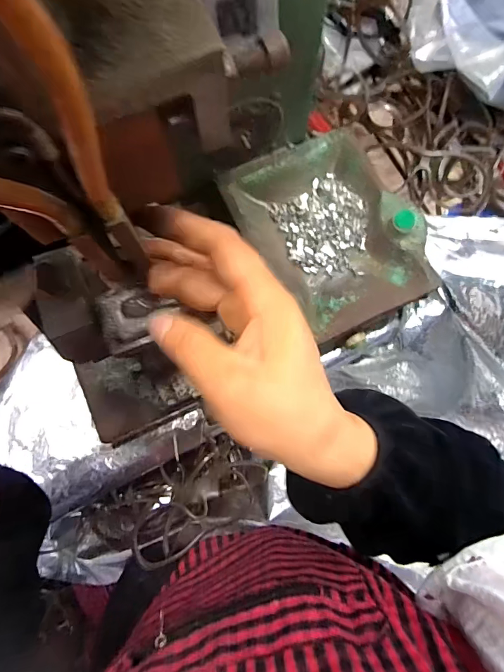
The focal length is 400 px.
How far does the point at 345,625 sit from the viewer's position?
249mm

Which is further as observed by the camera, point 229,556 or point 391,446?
point 229,556

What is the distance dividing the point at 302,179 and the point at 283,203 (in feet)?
0.110

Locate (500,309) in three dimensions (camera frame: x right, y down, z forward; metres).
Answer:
(0.268, -0.028, 0.434)

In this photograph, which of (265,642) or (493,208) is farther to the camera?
(493,208)

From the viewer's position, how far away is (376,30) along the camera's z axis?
497 mm

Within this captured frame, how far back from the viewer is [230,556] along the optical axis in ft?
1.210

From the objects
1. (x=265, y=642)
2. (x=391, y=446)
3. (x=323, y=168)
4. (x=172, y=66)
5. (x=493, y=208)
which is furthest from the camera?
(x=493, y=208)

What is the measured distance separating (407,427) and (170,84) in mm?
206

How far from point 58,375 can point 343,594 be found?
1.171ft

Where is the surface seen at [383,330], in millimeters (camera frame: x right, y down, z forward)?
(150, -6, 460)

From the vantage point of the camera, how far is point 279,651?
0.238m

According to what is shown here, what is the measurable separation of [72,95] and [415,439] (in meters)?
0.229

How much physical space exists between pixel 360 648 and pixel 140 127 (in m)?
0.288

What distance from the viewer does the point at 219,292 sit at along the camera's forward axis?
0.212 metres

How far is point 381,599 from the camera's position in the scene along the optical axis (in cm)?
27.3

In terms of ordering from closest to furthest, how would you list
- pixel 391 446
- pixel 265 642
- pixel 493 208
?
pixel 391 446 → pixel 265 642 → pixel 493 208

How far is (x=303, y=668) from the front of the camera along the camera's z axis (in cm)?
22.6

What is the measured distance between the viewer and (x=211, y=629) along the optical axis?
10.58 inches

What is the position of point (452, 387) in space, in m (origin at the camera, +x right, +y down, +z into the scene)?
(0.266, 0.069, 0.535)

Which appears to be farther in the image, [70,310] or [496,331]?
[496,331]

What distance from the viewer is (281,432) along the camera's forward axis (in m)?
0.189

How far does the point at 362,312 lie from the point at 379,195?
12.9 cm
